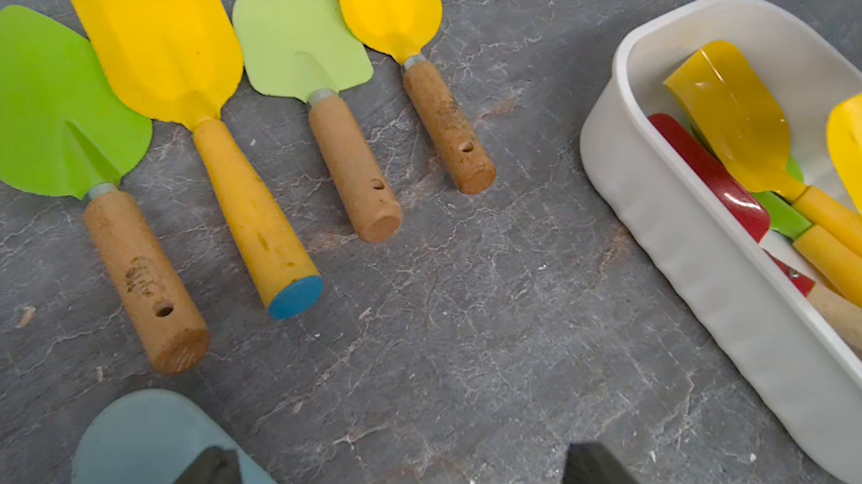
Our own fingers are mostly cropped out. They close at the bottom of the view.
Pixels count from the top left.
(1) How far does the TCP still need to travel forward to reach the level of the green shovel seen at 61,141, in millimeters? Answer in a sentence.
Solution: The along-axis distance from the fingertips to the green shovel seen at 61,141 works out to 164 mm.
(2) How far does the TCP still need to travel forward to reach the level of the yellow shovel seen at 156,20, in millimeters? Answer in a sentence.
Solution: The along-axis distance from the fingertips to the yellow shovel seen at 156,20 works out to 223 mm.
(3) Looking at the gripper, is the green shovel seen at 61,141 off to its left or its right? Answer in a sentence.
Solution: Relative to my fingers, the green shovel seen at 61,141 is on my left.
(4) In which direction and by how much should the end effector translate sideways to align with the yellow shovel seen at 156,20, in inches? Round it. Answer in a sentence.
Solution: Relative to the jaws, the side-to-side position of the yellow shovel seen at 156,20 is 5 in to the left.
